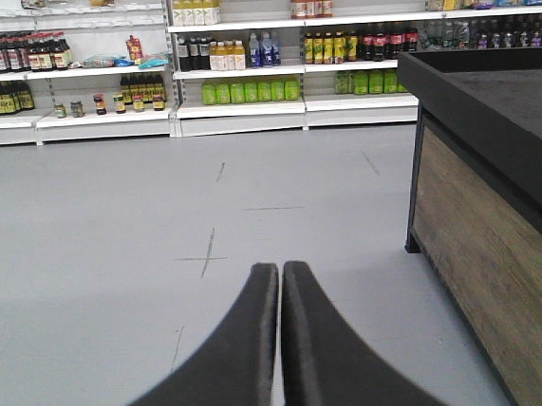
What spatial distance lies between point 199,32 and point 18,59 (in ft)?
4.007

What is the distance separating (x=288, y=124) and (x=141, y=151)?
0.994 metres

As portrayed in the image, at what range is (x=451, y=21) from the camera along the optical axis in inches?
124.57

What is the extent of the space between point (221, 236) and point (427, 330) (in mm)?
917

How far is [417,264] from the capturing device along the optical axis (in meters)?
1.750

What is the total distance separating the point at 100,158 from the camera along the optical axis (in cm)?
292.5

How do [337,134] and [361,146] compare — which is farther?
[337,134]

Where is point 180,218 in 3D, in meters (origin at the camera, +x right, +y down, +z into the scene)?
(-0.413, 0.071, 2.161)

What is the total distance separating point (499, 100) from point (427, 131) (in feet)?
1.060

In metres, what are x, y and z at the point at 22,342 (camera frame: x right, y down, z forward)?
(-0.760, 0.427, 1.486)

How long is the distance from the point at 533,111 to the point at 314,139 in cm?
197.5

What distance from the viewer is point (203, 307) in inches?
62.66

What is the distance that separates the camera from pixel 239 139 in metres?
3.137

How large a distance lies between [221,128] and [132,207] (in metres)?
1.139

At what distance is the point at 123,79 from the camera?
3369 mm

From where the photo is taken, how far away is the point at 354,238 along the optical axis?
193.6 cm

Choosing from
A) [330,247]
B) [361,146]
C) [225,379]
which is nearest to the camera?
[225,379]

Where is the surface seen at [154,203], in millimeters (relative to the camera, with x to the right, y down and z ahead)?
(-575, 2, 2326)

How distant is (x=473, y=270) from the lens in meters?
1.244

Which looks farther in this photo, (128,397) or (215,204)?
(215,204)

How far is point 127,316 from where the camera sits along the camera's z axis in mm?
1571

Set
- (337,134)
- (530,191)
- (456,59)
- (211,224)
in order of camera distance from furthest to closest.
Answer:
(337,134)
(211,224)
(456,59)
(530,191)

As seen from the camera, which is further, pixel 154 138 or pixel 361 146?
pixel 154 138
